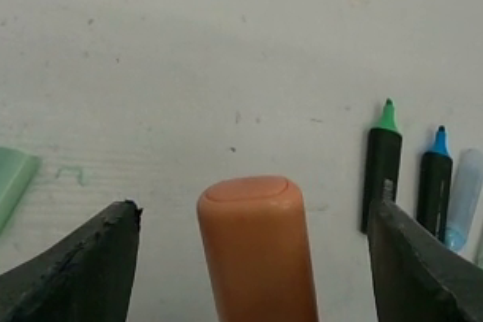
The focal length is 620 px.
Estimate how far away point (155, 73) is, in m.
0.343
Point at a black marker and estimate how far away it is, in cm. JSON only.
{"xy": [384, 137], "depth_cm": 42.8}
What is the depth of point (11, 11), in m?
0.300
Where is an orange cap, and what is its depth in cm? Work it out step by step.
Location: (252, 227)
Edge pixels: (210, 272), (309, 259)
Size in pixels = sqrt((309 - 210)^2 + (272 - 259)^2) = 100 px
Physical size ≈ 2.2 cm
Depth = focal length * physical size / size in pixels = 620 * 2.2 / 100 = 13.6 cm
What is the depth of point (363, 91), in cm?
44.6
